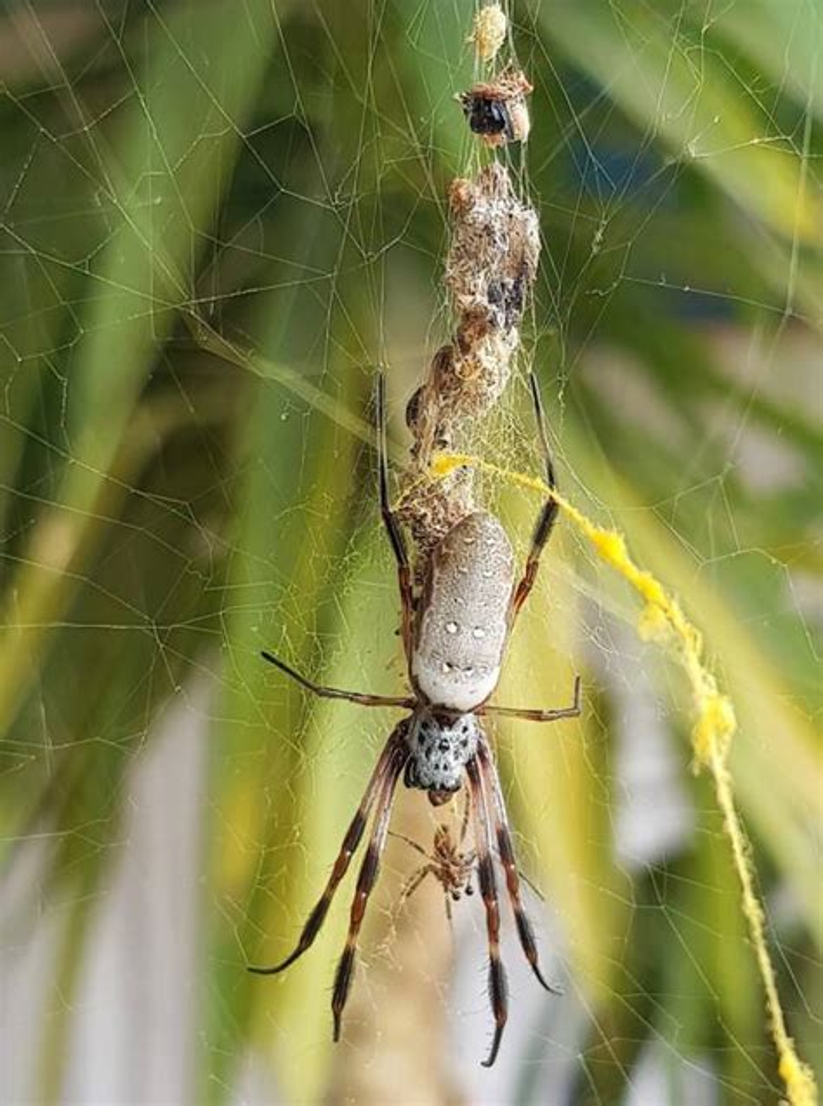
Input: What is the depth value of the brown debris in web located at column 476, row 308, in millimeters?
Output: 175 mm
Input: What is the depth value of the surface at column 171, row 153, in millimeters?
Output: 199 mm
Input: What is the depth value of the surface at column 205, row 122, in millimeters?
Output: 199 mm
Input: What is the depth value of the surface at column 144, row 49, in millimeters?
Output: 203 mm
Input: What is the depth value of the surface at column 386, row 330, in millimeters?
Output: 211 mm
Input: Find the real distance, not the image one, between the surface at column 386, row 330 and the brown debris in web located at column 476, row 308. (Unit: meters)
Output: 0.038 m
